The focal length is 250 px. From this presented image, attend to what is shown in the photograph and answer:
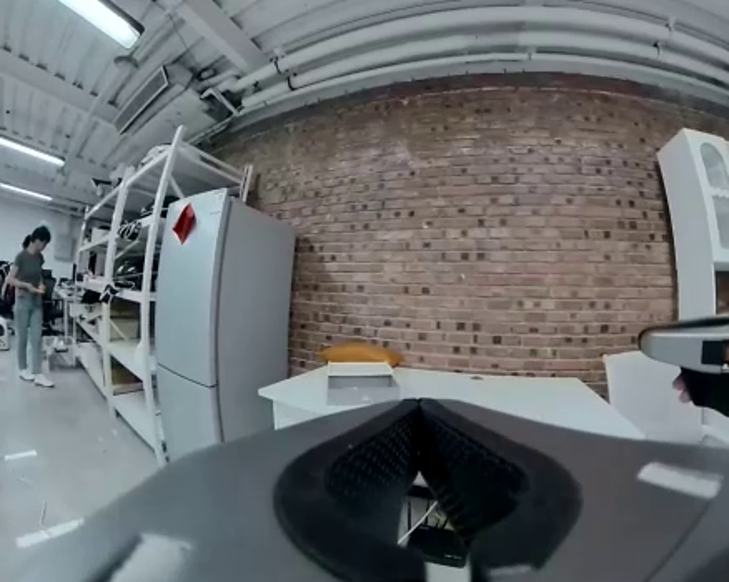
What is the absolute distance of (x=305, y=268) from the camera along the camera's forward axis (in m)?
1.582

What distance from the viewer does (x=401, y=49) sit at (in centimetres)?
112.3

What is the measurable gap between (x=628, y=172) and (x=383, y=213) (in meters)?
1.449

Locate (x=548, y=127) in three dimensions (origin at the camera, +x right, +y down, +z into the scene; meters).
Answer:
(1.007, -0.952, 1.015)

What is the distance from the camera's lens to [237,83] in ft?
4.830

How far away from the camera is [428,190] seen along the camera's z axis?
4.224ft

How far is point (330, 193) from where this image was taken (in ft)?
5.086

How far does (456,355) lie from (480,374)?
0.154 m

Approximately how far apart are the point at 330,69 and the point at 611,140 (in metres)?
1.812

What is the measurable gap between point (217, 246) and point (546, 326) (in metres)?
1.553

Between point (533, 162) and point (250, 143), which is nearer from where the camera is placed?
point (533, 162)

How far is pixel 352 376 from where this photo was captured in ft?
3.052

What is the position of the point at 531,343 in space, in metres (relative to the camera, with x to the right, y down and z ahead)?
(0.796, 0.268, 1.030)

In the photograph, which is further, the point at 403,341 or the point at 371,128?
the point at 371,128

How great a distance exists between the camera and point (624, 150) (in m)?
0.818

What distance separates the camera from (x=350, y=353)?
123.1 cm

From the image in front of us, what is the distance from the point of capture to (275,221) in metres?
1.362

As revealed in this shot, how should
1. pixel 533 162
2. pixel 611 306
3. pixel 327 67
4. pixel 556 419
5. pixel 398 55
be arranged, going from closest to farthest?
pixel 556 419 → pixel 611 306 → pixel 533 162 → pixel 398 55 → pixel 327 67

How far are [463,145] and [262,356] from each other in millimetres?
1608

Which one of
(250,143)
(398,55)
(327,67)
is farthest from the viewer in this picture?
(250,143)

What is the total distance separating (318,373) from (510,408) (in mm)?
831

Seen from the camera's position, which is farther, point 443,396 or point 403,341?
point 403,341

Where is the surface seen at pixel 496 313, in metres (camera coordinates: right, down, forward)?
(0.639, 0.117, 1.109)
